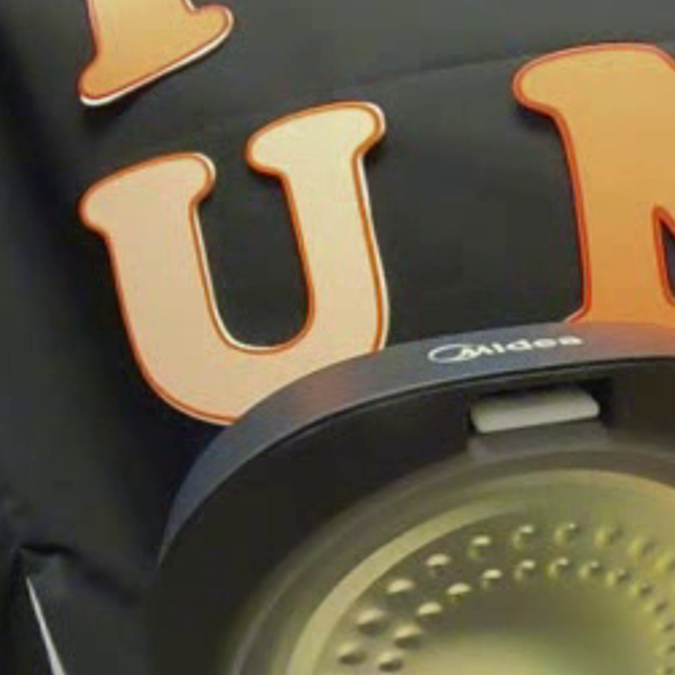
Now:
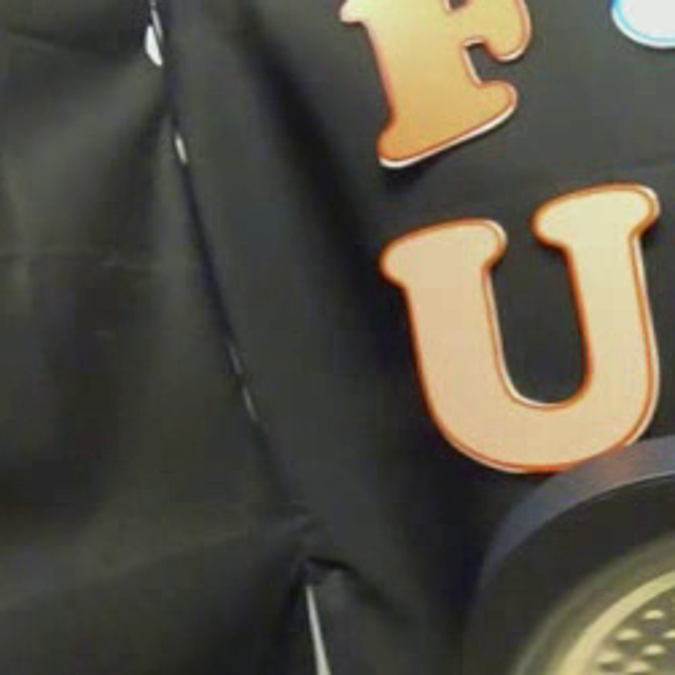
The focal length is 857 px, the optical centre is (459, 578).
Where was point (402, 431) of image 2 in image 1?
[111, 392]
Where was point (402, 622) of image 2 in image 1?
[132, 607]
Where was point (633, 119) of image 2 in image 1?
[359, 35]
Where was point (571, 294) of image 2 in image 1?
[288, 223]
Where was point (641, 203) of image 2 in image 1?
[366, 120]
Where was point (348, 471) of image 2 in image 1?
[58, 444]
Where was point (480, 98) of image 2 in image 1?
[192, 24]
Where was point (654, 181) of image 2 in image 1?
[381, 97]
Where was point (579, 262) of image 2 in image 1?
[297, 188]
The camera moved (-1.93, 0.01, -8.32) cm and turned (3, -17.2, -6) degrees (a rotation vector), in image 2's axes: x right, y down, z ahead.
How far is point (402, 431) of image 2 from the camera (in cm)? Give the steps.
Same point in image 1: (111, 392)
Lens distortion: too large to triangulate
Depth ≈ 100.2 cm
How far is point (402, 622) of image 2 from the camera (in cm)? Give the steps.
Same point in image 1: (132, 607)
Lens distortion: too large to triangulate
Depth ≈ 108.2 cm
